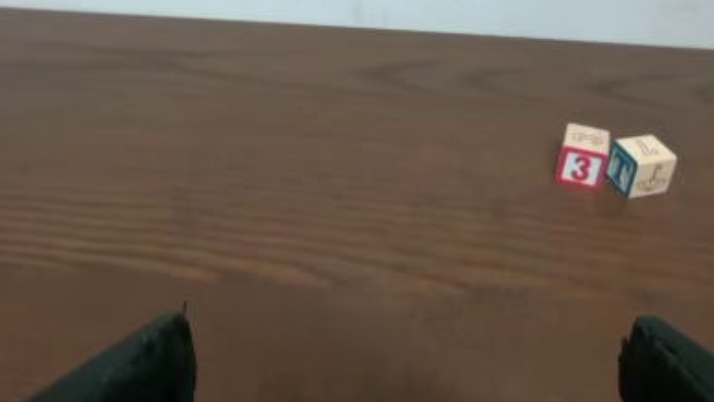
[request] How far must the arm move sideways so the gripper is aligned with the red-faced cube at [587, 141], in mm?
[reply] right: 118 millimeters
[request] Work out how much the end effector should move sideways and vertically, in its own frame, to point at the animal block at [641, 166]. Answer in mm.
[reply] right: 147 millimeters / down: 114 millimeters
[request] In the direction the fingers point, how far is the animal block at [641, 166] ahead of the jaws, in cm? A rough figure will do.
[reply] approximately 26 centimeters
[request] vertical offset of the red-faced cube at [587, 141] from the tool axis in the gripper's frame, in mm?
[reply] down: 107 millimeters
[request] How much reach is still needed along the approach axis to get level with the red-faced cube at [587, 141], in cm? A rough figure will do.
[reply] approximately 29 centimeters
